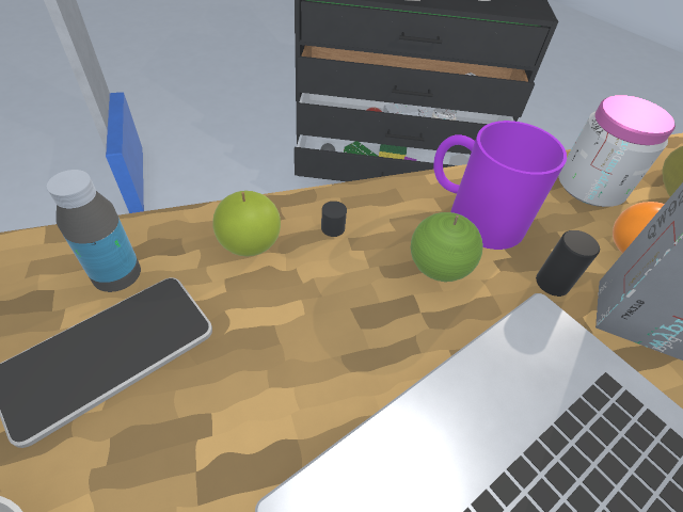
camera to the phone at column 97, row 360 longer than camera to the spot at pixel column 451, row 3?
no

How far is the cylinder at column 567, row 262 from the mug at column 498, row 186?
~3.7 inches

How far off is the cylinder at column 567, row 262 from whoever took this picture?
~15.9 inches

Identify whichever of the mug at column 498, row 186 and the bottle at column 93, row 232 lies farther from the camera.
the mug

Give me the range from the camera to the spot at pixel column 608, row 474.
~12.6 inches

